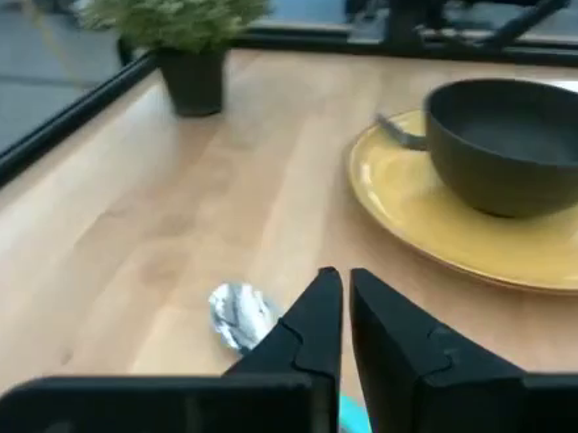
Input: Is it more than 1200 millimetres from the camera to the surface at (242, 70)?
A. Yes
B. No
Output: B.
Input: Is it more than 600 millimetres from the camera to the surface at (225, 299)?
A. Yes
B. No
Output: B.
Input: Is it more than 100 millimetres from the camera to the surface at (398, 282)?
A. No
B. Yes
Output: B.
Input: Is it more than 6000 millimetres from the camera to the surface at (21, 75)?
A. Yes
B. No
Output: B.
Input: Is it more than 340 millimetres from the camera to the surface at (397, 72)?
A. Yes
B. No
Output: A.
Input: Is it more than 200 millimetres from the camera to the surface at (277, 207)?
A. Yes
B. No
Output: A.
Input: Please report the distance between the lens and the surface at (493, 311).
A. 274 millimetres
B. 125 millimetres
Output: A.
